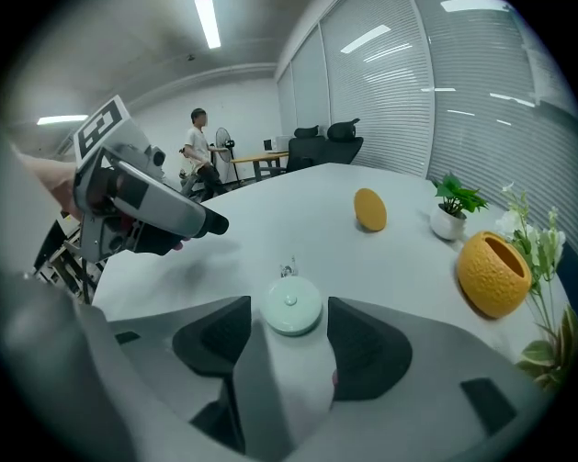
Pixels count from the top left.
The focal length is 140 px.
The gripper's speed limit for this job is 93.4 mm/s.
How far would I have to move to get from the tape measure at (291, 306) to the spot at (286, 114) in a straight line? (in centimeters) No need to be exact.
362 cm
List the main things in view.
Yellow pot, yellow disc, plant, white flowers, pale-green round object, grippers, table, chairs, fan, person
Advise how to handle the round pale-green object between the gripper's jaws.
Grip gently by the rim, keep level
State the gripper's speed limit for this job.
The gripper's speed limit is 93.4 mm/s.
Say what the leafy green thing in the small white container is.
It is a small potted plant.
